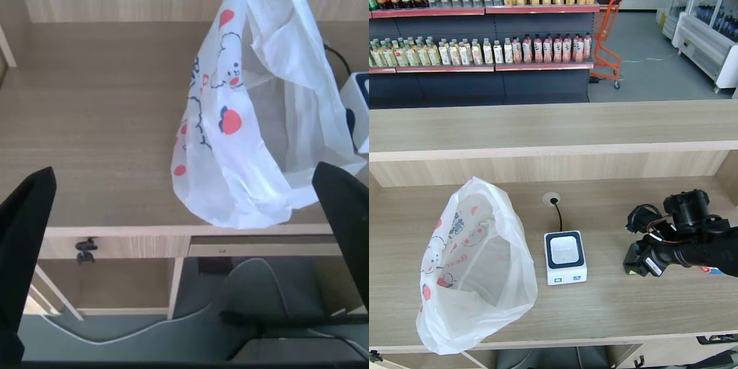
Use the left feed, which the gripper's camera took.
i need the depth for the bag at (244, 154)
37.4 cm
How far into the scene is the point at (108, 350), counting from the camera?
99.9 cm
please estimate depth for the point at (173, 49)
66.8 cm
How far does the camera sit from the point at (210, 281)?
114.2 cm
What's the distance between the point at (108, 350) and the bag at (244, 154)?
87.1 cm
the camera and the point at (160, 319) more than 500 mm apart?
Yes
